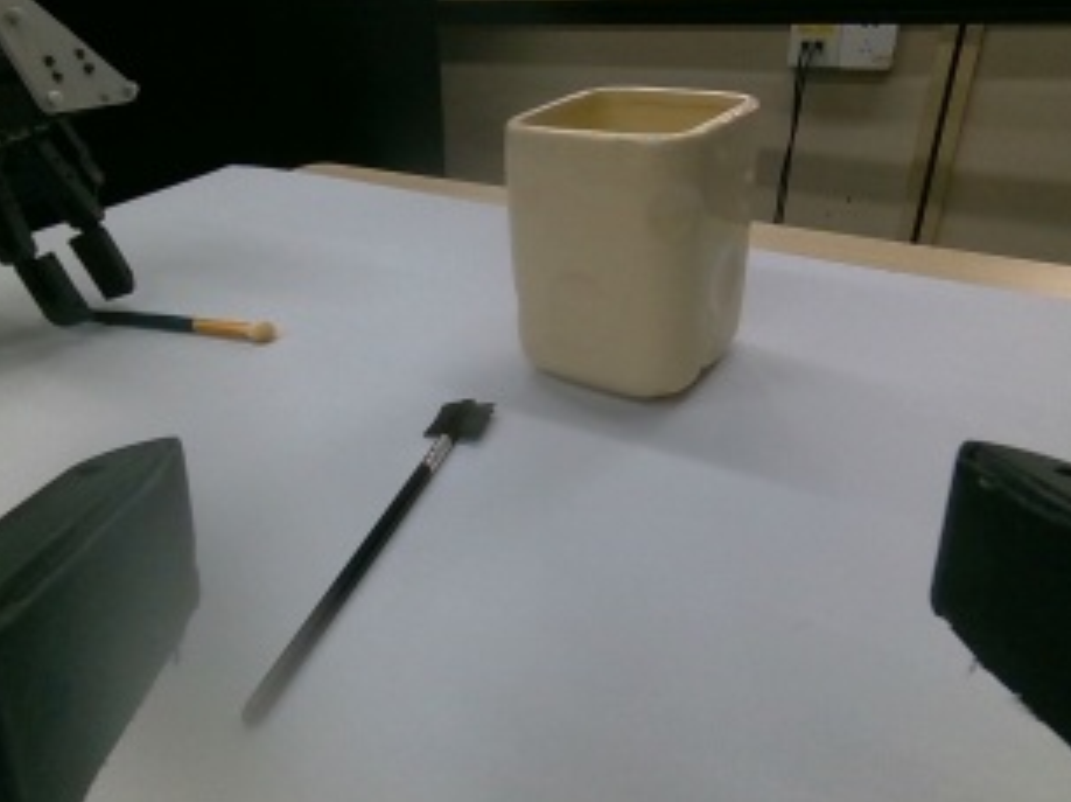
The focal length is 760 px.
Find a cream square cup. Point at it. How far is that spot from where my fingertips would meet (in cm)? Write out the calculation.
Where the fingertips would meet: pixel (551, 455), depth ~ 11.2 cm
Cream square cup: pixel (631, 159), depth ~ 26.4 cm
Ahead = object depth - fingertip depth = 26.4 - 11.2 = 15.2 cm
Right of the fingertips ~ 4.0 cm
Down from the fingertips ~ -9.4 cm
Straight-line distance = sqrt(ahead**2 + right**2 + down**2) = sqrt(15.2**2 + 4.0**2 + (-9.4)**2) = 18.3 cm
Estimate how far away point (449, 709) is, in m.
0.203
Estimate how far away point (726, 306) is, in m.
0.323
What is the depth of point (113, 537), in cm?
7.0
